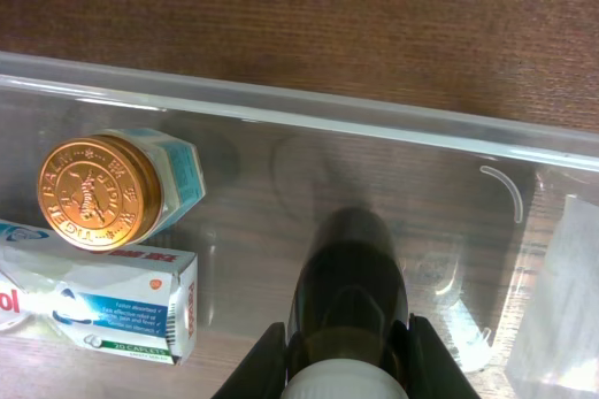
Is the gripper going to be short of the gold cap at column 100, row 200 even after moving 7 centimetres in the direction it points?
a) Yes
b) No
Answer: b)
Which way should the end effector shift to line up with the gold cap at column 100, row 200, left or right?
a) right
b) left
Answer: b)
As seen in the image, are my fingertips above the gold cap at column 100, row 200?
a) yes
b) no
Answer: b)
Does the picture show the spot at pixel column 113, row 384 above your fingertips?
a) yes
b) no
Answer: b)
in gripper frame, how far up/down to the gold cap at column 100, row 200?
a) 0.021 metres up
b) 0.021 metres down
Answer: a)
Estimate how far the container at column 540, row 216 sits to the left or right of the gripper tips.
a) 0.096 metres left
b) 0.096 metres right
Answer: b)
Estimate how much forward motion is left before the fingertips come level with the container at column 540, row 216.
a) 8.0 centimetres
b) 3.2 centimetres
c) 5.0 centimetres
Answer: a)
